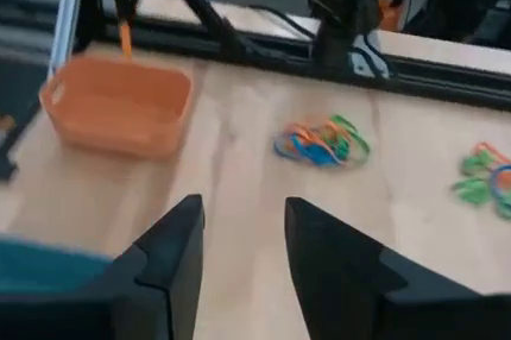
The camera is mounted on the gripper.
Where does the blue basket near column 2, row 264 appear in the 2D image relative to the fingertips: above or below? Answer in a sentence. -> The blue basket near column 2, row 264 appears below the fingertips in the 2D image.
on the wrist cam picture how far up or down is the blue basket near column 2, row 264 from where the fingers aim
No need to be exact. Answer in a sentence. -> In the wrist camera image, the vertical offset of the blue basket near column 2, row 264 from the gripper's pointing line is 14 cm down.
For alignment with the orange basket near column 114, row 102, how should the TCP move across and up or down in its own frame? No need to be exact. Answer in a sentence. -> The sideways and vertical offset from the gripper's axis to the orange basket near column 114, row 102 is 13 cm to the left and 6 cm down.
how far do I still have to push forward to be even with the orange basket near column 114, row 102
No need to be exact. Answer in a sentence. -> The approach-axis offset between the TCP and the orange basket near column 114, row 102 is 38 cm.
